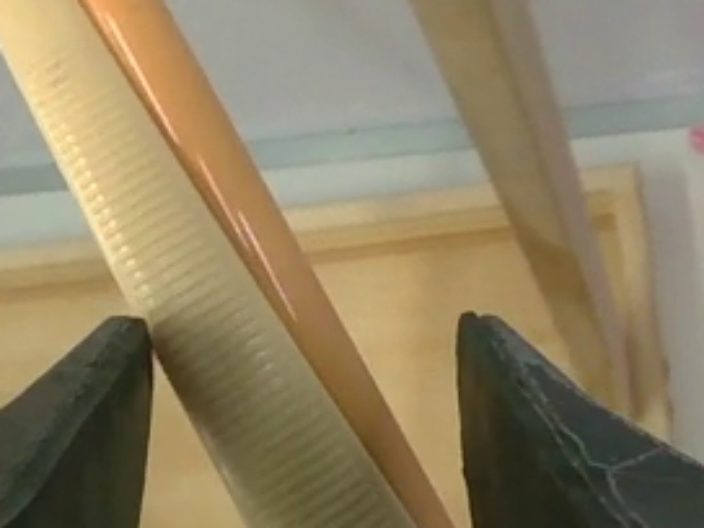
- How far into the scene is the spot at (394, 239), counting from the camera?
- 25.6 inches
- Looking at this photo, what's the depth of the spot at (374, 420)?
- 5.7 inches
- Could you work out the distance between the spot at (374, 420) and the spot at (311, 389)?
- 0.4 inches
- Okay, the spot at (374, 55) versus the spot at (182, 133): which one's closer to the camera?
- the spot at (182, 133)
